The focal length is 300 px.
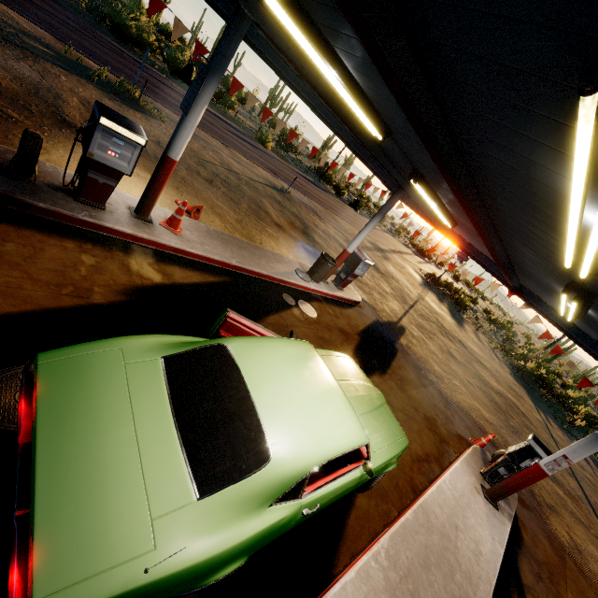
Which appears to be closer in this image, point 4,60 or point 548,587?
point 548,587

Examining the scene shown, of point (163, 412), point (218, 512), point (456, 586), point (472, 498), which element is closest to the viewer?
point (218, 512)

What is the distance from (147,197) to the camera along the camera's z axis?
5.76 metres

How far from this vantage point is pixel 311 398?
10.1ft

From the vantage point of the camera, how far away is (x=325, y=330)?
827cm

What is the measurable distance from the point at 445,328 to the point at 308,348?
18653 mm

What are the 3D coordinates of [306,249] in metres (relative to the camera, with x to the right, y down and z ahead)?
(0.34, -2.12, 12.95)

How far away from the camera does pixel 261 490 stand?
2.27m

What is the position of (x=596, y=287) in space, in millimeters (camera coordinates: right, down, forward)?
(3931, -154, 3949)

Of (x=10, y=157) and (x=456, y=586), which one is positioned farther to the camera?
(x=10, y=157)

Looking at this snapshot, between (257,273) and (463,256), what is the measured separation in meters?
31.8

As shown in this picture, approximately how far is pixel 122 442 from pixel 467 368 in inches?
696

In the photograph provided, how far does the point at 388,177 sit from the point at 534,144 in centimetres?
1055

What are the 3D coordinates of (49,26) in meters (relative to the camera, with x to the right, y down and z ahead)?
(-9.37, -10.21, 11.21)

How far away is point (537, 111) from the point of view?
1.86 metres

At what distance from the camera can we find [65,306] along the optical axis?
12.3 ft

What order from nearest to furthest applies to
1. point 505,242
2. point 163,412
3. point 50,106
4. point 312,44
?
point 163,412, point 312,44, point 505,242, point 50,106

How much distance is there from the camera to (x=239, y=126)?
26.4 m

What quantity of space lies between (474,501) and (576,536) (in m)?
6.00

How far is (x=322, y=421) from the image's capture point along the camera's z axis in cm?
295

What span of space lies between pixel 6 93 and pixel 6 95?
0.36 ft

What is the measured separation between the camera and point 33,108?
6.59 meters

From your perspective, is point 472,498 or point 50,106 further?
point 50,106
